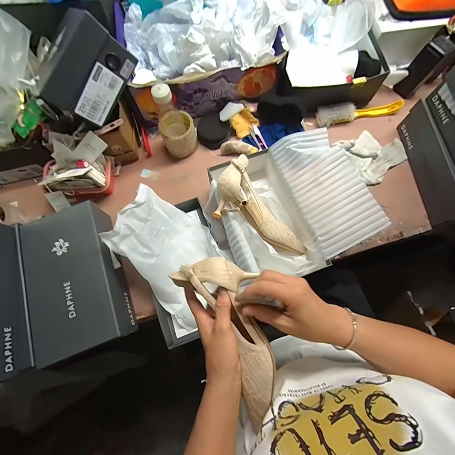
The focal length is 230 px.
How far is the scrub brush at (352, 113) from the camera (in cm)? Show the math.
Edge pixels: (315, 119), (404, 103)
Physical size across the view ≈ 25.2 cm
Apparent size = sqrt((404 - 315)^2 + (119 - 103)^2) = 90 px
Distance = focal length * physical size / apparent size = 230 * 25.2 / 90 = 64.4 cm
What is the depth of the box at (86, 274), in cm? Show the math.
Edge pixels: (53, 213), (87, 350)
Physical size across the view ≈ 30.3 cm
Apparent size = sqrt((87 - 53)^2 + (350 - 213)^2) = 141 px
Distance = focal length * physical size / apparent size = 230 * 30.3 / 141 = 49.4 cm
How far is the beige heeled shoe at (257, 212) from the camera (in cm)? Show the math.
Edge pixels: (240, 154), (304, 254)
Physical size across the view ≈ 25.5 cm
Apparent size = sqrt((304 - 240)^2 + (254 - 154)^2) = 119 px
Distance = focal length * physical size / apparent size = 230 * 25.5 / 119 = 49.3 cm
